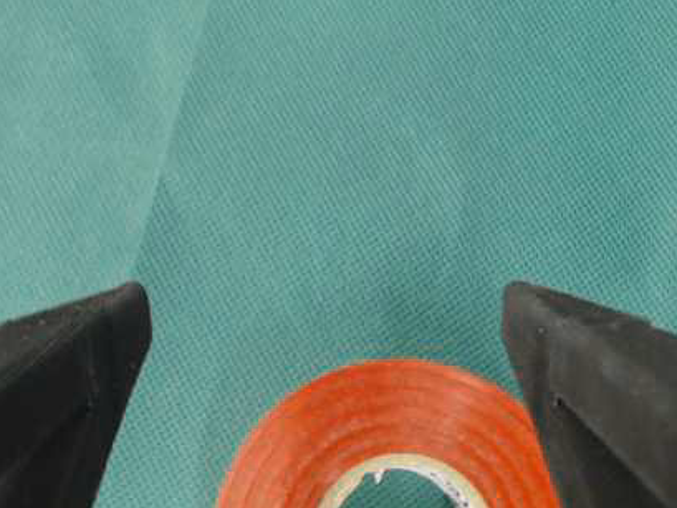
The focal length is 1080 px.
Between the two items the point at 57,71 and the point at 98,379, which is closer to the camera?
the point at 98,379

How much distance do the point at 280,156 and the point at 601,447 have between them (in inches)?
5.01

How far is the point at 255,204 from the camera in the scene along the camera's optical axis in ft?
0.776

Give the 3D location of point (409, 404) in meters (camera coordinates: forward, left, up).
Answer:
(0.211, -0.014, -0.030)

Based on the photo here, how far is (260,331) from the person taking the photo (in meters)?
0.230

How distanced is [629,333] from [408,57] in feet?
0.452

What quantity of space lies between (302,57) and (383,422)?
0.286 feet

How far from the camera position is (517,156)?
24.4 cm

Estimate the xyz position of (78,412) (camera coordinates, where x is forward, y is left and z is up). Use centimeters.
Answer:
(13.1, 3.2, -1.9)

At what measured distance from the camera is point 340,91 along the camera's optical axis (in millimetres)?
244

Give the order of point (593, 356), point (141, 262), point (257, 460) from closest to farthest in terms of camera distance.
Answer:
point (593, 356) < point (257, 460) < point (141, 262)

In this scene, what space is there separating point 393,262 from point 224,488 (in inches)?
2.47

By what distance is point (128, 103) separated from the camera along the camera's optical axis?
23.9 centimetres

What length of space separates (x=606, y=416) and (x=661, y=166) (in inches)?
5.73

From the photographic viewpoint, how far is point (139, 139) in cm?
23.8

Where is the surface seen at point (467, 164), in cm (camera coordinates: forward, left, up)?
(24.2, -2.9, 2.0)

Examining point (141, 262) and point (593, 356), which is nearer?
point (593, 356)

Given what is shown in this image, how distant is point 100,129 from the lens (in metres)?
0.238

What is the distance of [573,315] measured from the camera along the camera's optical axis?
0.130m

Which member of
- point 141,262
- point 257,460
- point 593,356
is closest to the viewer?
point 593,356

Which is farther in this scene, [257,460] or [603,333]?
[257,460]

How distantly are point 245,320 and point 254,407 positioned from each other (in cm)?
1.9

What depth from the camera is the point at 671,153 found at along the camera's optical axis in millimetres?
247
